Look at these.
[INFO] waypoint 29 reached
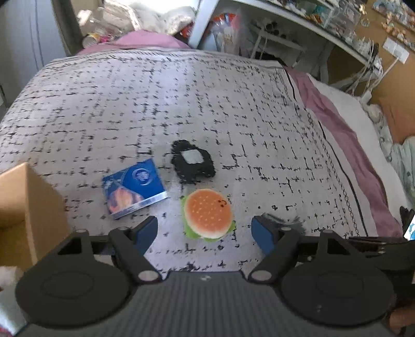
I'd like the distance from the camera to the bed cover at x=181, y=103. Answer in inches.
Around 13.4in.
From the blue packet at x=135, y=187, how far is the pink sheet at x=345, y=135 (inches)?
Around 19.3in.
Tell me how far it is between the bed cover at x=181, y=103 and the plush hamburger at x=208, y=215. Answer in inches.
Around 9.1in.
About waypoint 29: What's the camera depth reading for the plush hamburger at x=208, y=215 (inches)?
Around 7.6in.
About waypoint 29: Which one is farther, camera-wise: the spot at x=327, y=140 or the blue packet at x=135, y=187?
The spot at x=327, y=140.
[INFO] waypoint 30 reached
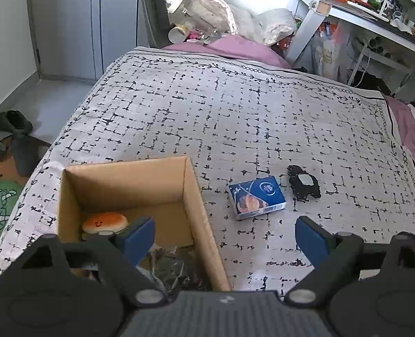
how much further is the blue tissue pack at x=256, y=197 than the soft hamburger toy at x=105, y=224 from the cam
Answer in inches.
Around 2.8in.
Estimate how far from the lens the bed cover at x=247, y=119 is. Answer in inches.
Around 20.5in.
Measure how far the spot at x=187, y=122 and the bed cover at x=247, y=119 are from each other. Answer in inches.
Around 4.8in.
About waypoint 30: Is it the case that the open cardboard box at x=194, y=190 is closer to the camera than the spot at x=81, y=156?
Yes.
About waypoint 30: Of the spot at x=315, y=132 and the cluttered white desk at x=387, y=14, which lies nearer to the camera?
The spot at x=315, y=132.
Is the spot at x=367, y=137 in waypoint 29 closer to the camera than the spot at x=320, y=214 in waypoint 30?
No.
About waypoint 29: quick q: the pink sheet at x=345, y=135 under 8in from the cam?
No.
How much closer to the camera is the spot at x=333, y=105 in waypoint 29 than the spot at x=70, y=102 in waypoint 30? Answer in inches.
31.4in.
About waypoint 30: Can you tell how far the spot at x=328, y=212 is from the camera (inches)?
Around 14.7in.
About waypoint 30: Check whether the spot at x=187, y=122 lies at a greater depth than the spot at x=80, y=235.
Yes.
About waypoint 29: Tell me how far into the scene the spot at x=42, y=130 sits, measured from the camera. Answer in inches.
Around 9.9in.
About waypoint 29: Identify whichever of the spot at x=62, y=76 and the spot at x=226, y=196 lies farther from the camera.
The spot at x=62, y=76.
